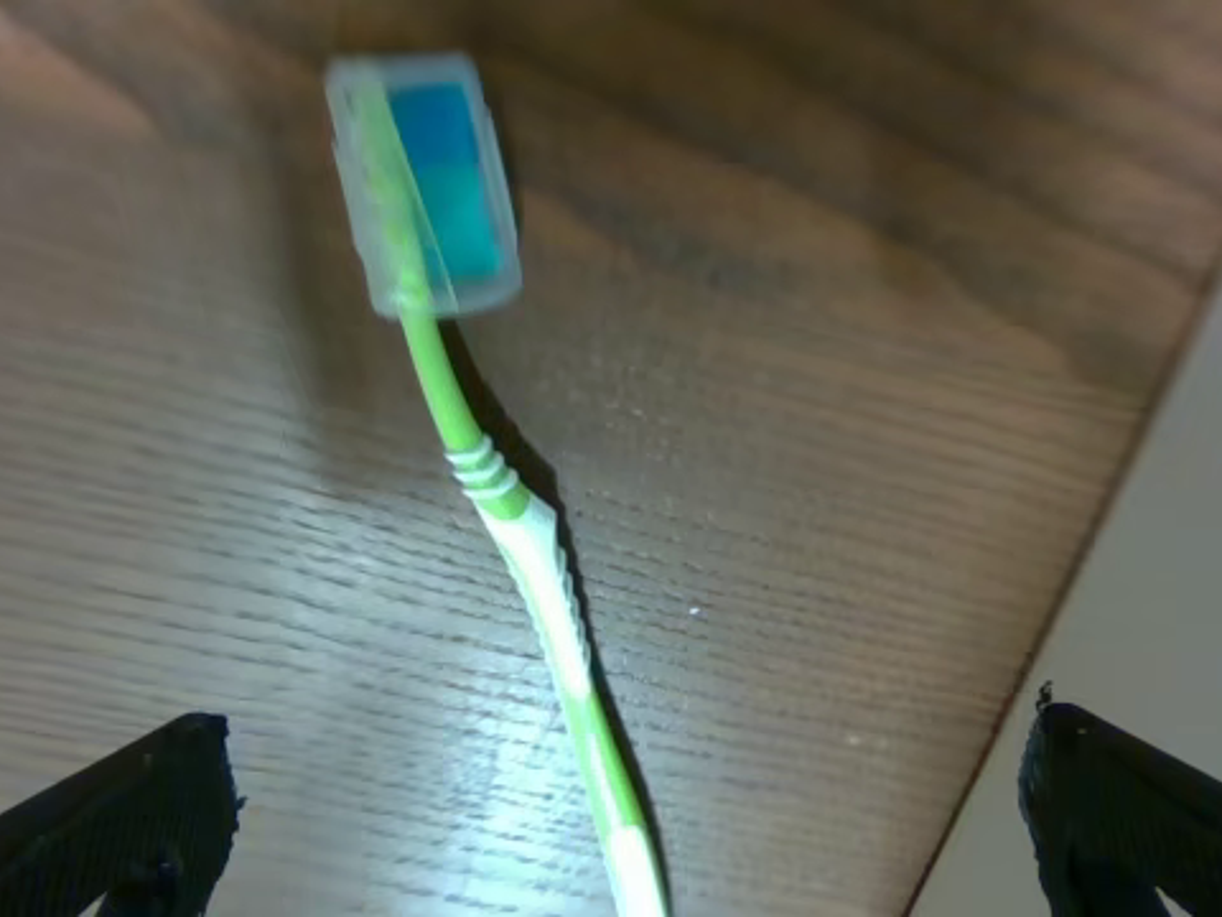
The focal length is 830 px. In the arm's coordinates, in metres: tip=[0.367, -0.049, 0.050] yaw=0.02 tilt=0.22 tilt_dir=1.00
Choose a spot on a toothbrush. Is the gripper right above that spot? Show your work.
Toothbrush: pixel (518, 518)
Spot straight below the gripper: (567, 551)
Gap right in the picture ≈ -0.009 m
Gap up in the picture ≈ 0.008 m
Picture right, in the arm's axes = (cos(yaw), sin(yaw)) = (cos(0.02), sin(0.02)) = (1.000, 0.020)
Picture up, in the arm's axes = (-sin(yaw), cos(yaw)) = (-0.020, 1.000)
Move = gap right × picture right + gap up × picture up = -0.009 × (1.000, 0.020) + 0.008 × (-0.020, 1.000) = (-0.009, 0.008) m
Goal = tip + move = (0.367, -0.049) + (-0.009, 0.008) = (0.358, -0.041) m
Distance to move = √((-0.009)² + 0.008²) = 0.012 m
Lined up (within 0.02 m)? 0.012 < 0.02, so yes
